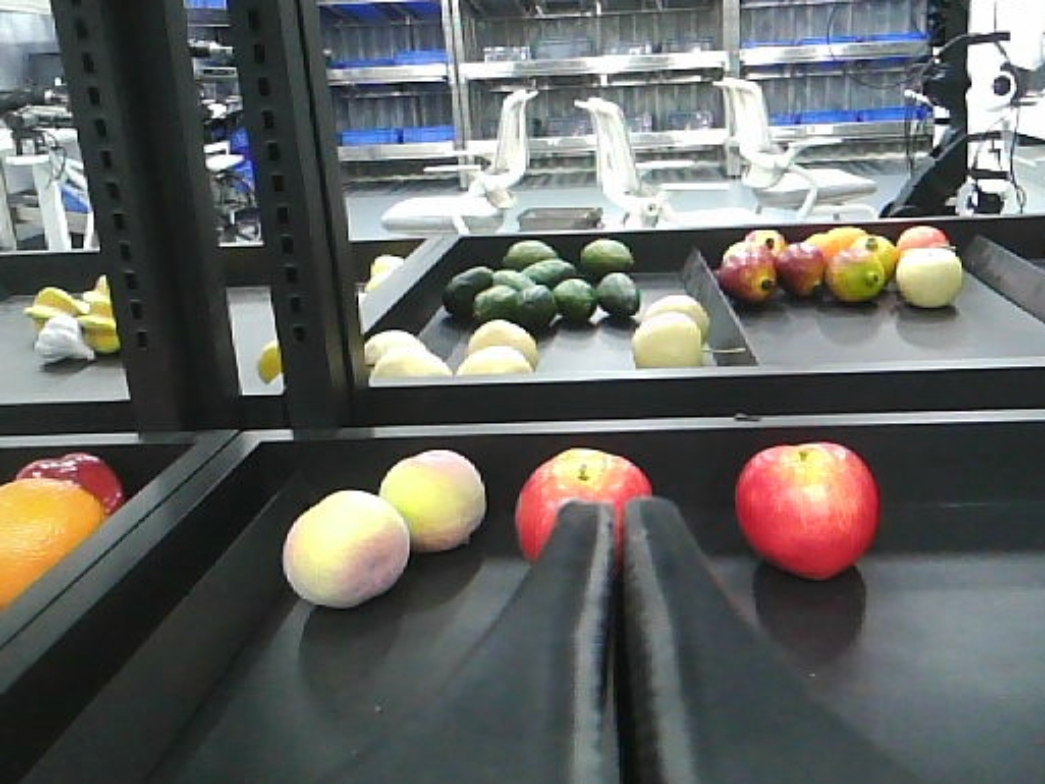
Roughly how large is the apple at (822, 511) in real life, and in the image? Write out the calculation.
Actual size ≈ 9.7 cm
Endpoints: (736, 511), (878, 511)
Apparent size = 878 - 736 = 142 px
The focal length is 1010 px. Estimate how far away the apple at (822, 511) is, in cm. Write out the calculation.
Distance = focal length × actual size / apparent size = 1010 × 9.7 / 142 = 69.0 cm
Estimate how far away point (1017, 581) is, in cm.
68.7
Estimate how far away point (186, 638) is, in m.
0.63
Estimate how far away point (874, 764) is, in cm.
6.8
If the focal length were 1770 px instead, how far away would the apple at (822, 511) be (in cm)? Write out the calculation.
Distance = focal length × actual size / apparent size = 1770 × 9.7 / 142 = 120.9 cm
